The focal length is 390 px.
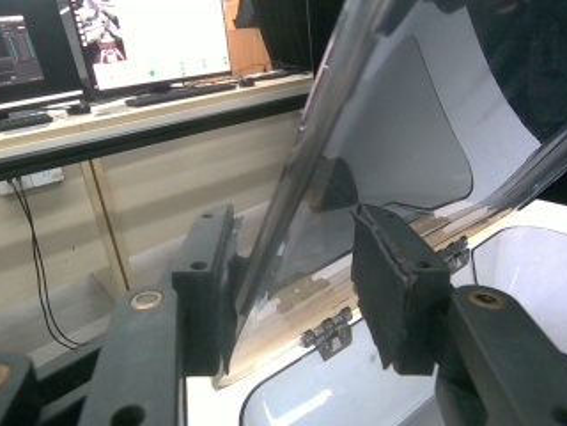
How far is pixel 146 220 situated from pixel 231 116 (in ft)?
1.848

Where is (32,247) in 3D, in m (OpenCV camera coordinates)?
(-0.758, 0.105, 1.108)

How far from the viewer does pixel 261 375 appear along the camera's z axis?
0.525ft

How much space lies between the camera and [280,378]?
0.163 m

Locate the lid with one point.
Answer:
(396,116)

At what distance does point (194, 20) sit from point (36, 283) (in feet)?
3.774

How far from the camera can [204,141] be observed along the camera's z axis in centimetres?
142.3

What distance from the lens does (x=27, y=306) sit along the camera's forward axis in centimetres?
152.0

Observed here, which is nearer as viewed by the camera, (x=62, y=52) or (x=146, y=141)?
(x=146, y=141)

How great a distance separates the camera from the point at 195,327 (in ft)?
0.243

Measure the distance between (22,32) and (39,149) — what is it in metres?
0.748

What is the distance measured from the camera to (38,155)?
769 mm

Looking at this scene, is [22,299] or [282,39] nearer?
[22,299]

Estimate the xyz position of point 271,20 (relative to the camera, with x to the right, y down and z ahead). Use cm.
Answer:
(-5.9, -93.3, 186.1)

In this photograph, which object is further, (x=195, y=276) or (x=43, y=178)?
(x=43, y=178)

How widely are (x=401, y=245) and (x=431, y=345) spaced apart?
0.82 inches

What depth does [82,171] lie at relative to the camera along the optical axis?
116.1cm

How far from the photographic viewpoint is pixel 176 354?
5.7 centimetres
